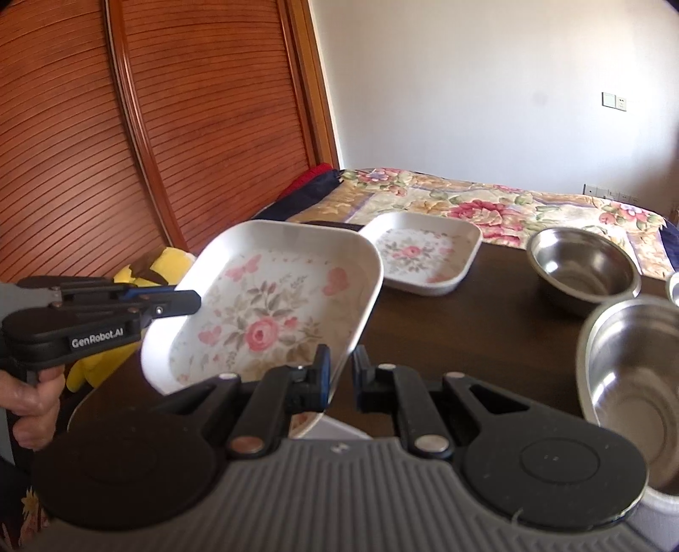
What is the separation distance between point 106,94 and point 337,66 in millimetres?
1701

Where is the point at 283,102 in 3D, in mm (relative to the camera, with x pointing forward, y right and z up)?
(1015, -226, 663)

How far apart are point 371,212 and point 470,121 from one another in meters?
1.143

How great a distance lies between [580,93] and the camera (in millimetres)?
1124

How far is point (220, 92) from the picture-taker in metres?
0.785

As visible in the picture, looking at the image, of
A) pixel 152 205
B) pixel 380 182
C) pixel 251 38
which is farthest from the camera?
pixel 380 182

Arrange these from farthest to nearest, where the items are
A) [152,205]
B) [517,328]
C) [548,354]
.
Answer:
[152,205], [517,328], [548,354]

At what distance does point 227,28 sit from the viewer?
0.709 meters

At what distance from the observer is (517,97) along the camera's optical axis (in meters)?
1.360

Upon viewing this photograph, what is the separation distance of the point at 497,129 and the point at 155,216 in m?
1.795

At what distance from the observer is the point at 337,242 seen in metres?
0.185

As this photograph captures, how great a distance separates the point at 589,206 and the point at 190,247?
139.0cm

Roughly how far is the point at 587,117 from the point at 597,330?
6.111ft

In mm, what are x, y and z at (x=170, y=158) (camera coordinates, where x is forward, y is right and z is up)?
(714, -473, 335)

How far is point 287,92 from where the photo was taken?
1.023 m

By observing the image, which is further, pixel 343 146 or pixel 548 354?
pixel 343 146

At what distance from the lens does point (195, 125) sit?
748mm

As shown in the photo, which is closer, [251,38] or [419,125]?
[251,38]

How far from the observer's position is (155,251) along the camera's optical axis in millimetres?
607

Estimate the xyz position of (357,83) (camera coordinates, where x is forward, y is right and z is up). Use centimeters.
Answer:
(179.0, 9.3, 132.3)

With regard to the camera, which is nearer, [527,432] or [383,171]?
[527,432]

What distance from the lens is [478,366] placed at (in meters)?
0.212

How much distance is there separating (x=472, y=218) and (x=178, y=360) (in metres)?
0.975
